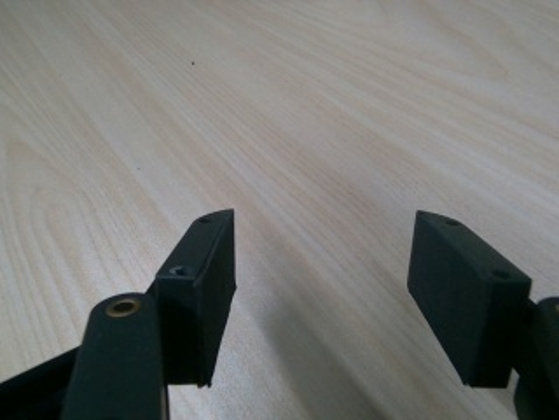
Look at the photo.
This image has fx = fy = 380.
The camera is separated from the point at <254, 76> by 17 centimetres.
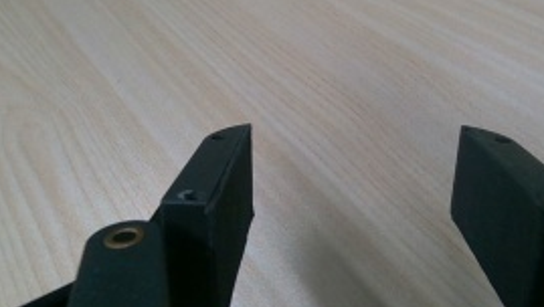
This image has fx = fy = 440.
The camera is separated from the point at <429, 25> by 14 centimetres.
